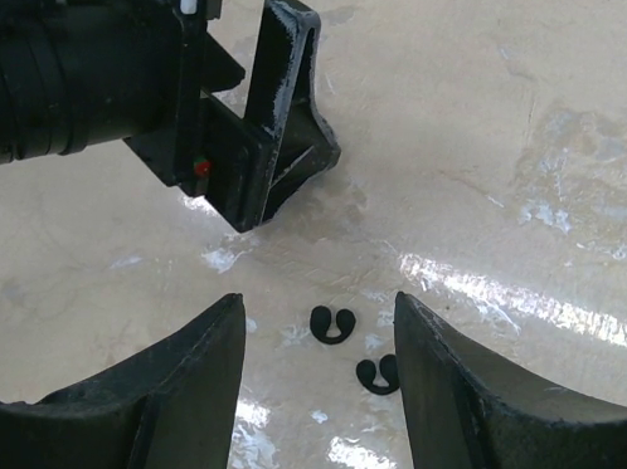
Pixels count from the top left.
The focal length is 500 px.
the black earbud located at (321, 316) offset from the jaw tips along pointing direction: 8 cm.
